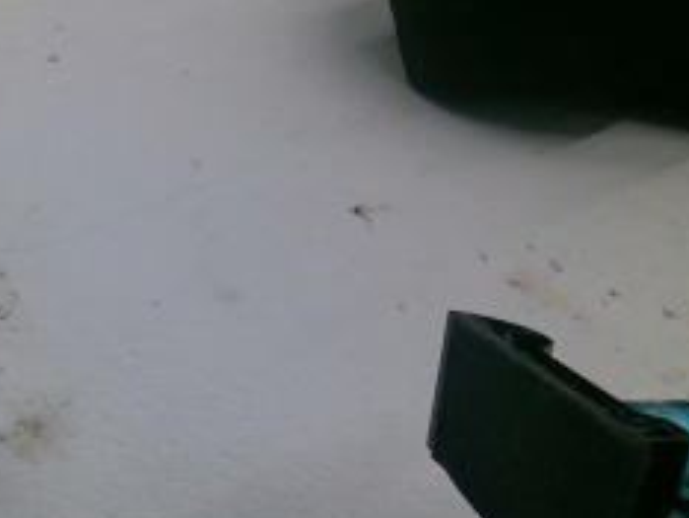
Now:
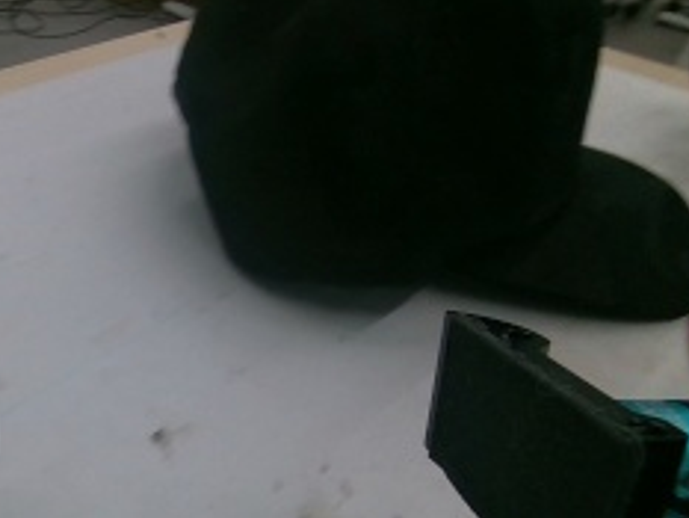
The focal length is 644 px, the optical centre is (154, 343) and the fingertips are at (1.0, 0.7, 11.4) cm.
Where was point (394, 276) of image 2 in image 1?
[598, 101]
